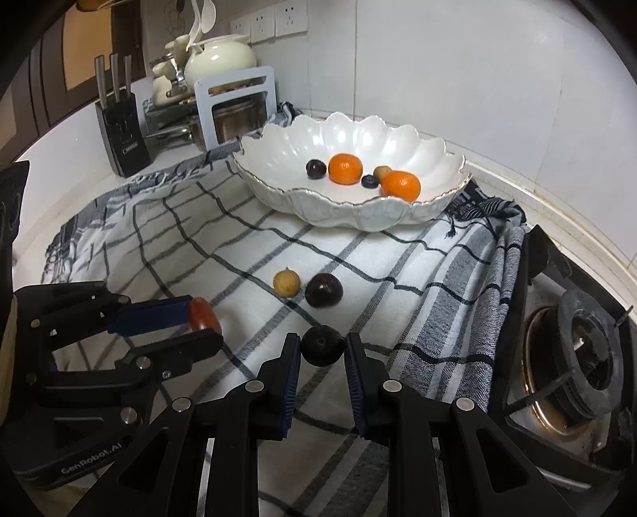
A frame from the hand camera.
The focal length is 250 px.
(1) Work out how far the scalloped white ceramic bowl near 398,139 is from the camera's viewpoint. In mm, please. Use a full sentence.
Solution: From the viewpoint of this photo, the scalloped white ceramic bowl near 398,139 is 334 millimeters away.
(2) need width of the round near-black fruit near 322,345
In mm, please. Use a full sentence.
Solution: The width of the round near-black fruit near 322,345 is 21 millimeters.
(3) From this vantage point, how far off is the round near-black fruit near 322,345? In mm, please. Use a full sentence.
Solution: The round near-black fruit near 322,345 sits 118 millimeters from the camera.
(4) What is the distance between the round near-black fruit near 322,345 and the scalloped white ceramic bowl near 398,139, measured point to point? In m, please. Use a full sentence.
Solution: The real-world distance between the round near-black fruit near 322,345 and the scalloped white ceramic bowl near 398,139 is approximately 0.351 meters.
